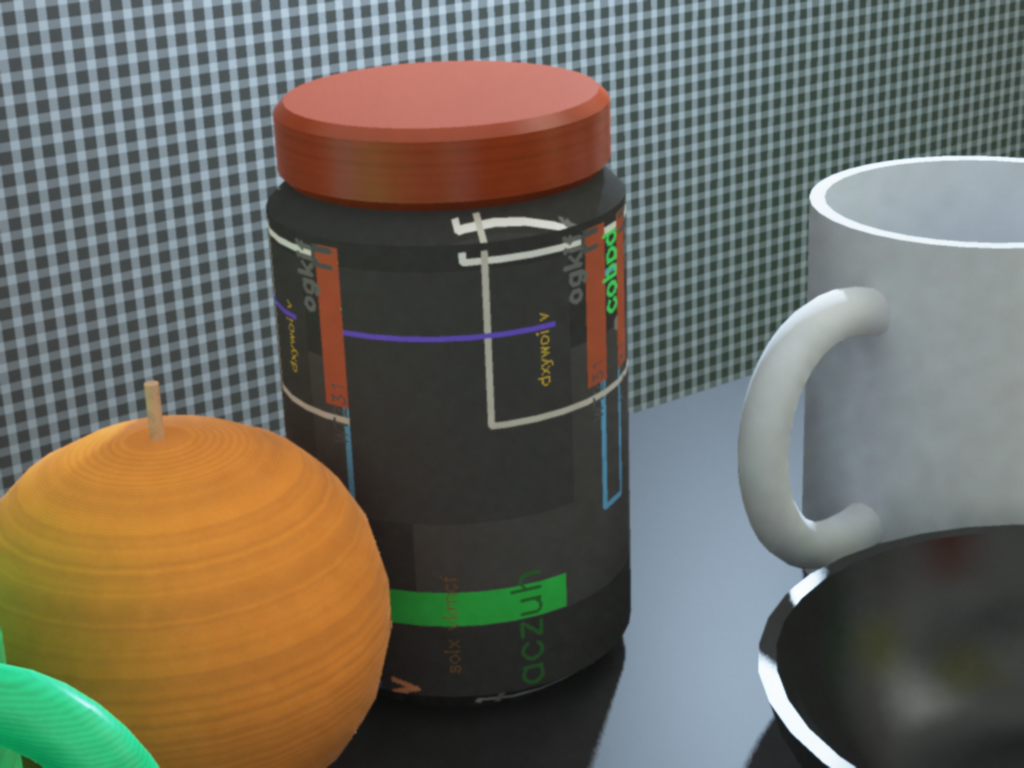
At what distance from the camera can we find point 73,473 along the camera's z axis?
305mm

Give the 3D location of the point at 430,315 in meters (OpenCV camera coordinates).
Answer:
(-0.015, -0.012, 0.324)

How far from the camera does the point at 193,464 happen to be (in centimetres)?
30.5

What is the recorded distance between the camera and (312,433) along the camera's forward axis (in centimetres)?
34.6

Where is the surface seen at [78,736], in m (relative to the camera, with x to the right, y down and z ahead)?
(-0.053, 0.043, 0.220)

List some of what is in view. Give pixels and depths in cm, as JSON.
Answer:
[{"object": "mug", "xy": [900, 366], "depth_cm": 36.5}]

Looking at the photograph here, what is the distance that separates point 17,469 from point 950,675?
0.47 meters

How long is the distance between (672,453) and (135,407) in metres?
0.34

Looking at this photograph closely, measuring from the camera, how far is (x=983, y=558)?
0.35 m

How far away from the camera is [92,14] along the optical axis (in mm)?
693

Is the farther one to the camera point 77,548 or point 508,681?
point 508,681

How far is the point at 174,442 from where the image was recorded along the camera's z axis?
0.31 metres

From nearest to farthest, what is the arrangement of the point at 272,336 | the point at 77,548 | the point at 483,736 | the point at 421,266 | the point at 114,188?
the point at 77,548
the point at 421,266
the point at 483,736
the point at 114,188
the point at 272,336

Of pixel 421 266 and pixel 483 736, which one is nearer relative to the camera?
pixel 421 266

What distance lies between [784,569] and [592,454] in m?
0.08

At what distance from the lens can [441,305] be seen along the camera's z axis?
1.061 ft

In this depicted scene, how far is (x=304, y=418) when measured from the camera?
34.7 cm

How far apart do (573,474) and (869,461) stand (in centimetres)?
7.0
